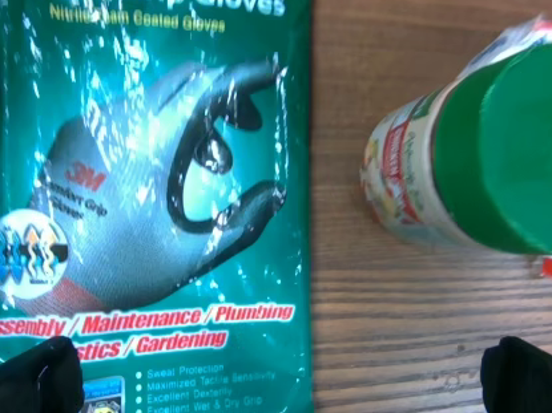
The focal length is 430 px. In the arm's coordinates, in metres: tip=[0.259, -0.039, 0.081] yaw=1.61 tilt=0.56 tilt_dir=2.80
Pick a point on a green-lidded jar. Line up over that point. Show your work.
Green-lidded jar: pixel (507, 165)
Where the gripper would land: (239, 301)
Offset right in the image: about 0.070 m
Offset up in the image: about 0.048 m
Image right, in the arm's axes = (cos(yaw), sin(yaw)) = (cos(1.61), sin(1.61)) = (-0.039, 0.999)
Image up, in the arm's axes = (-sin(yaw), cos(yaw)) = (-0.999, -0.039)
Move = offset right * image right + offset up * image up = 0.070 * (-0.039, 0.999) + 0.048 * (-0.999, -0.039) = (-0.051, 0.068) m
Goal = tip + move = (0.259, -0.039) + (-0.051, 0.068) = (0.208, 0.029) m
Distance to move = sqrt((-0.051)^2 + 0.068^2) = 0.085 m
Lined up before the move (within 0.02 m)? 0.085 >= 0.02, so no
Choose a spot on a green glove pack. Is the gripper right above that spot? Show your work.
Green glove pack: pixel (137, 73)
Where the gripper would land: (239, 301)
Offset right in the image: about -0.041 m
Offset up in the image: about 0.089 m
Image right, in the arm's axes = (cos(yaw), sin(yaw)) = (cos(1.61), sin(1.61)) = (-0.039, 0.999)
Image up, in the arm's axes = (-sin(yaw), cos(yaw)) = (-0.999, -0.039)
Move = offset right * image right + offset up * image up = -0.041 * (-0.039, 0.999) + 0.089 * (-0.999, -0.039) = (-0.087, -0.044) m
Goal = tip + move = (0.259, -0.039) + (-0.087, -0.044) = (0.172, -0.083) m
Distance to move = sqrt((-0.087)^2 + (-0.044)^2) = 0.097 m
Lined up (within 0.02 m)? 0.097 >= 0.02, so no
